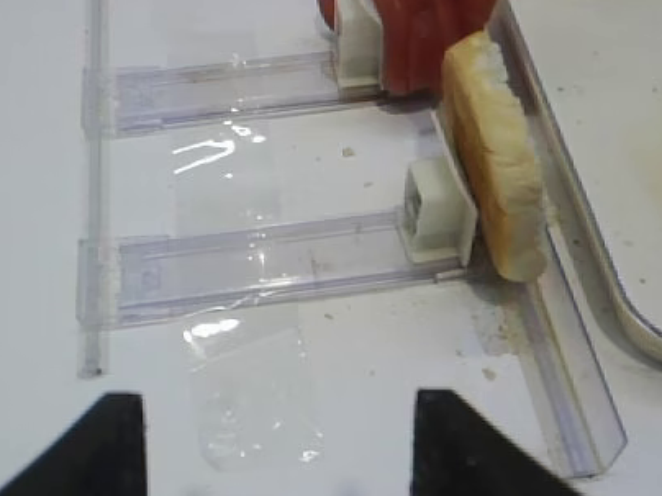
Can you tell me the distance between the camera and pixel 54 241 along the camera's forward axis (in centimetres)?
33.4

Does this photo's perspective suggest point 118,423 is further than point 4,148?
No

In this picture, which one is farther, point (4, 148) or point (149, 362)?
point (4, 148)

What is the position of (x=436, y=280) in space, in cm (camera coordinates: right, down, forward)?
(4.2, 1.3, 32.5)

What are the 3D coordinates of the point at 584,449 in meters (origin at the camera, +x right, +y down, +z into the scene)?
(0.088, 0.070, 0.287)

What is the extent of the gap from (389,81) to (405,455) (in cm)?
16.5

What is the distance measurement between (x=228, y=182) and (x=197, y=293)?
0.058m

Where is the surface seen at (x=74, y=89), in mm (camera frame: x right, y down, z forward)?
(-124, -77, 384)

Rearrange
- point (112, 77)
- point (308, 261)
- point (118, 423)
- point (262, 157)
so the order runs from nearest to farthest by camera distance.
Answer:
point (118, 423), point (308, 261), point (262, 157), point (112, 77)

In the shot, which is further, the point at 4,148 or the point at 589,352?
the point at 4,148

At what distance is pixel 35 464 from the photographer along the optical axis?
0.297 ft

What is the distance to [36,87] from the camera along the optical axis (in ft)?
1.261

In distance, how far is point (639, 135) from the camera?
0.365m

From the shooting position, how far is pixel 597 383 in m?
0.300

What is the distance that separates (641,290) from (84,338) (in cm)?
21.7

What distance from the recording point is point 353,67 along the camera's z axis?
0.374 m

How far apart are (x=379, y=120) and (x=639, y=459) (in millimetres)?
179

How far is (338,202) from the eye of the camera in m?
0.347

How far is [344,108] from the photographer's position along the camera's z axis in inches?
14.86

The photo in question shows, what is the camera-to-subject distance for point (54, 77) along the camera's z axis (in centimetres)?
38.9

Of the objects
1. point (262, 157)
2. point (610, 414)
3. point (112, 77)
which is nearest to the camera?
point (610, 414)

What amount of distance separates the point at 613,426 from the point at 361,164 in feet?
0.485

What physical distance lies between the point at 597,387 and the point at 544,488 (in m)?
0.226
